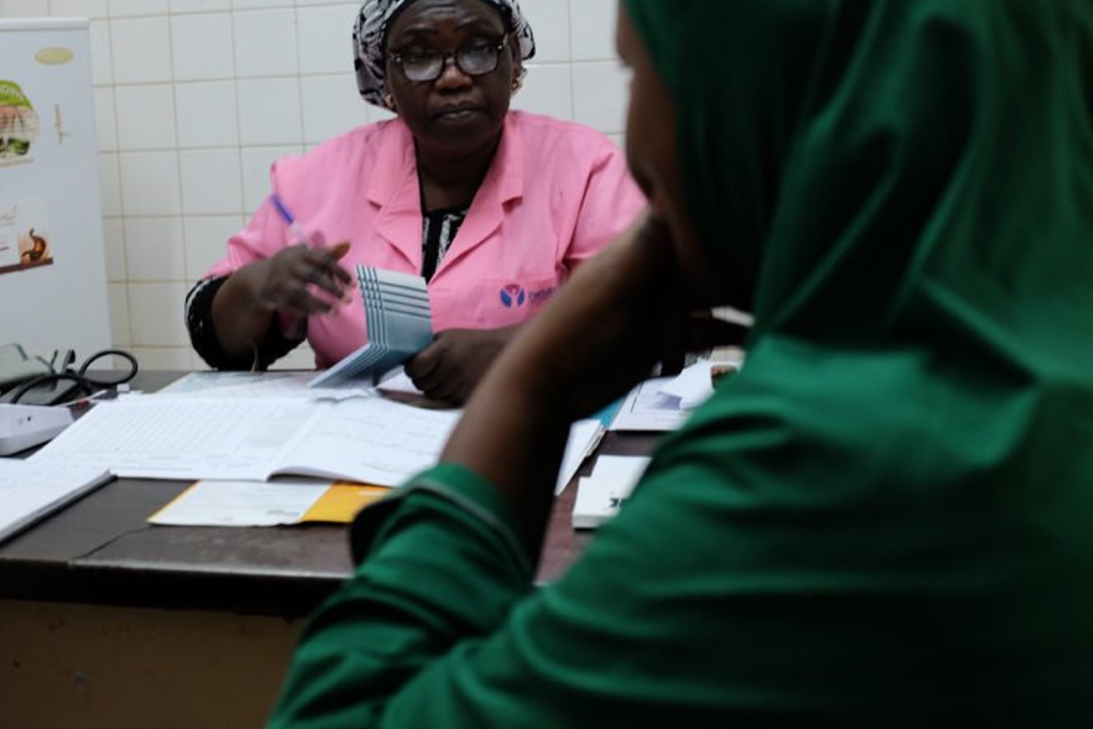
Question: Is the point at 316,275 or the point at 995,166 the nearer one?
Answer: point at 995,166

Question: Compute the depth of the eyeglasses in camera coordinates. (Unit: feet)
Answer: 8.3

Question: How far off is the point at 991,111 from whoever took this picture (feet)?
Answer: 4.1

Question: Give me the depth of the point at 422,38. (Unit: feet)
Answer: 8.3

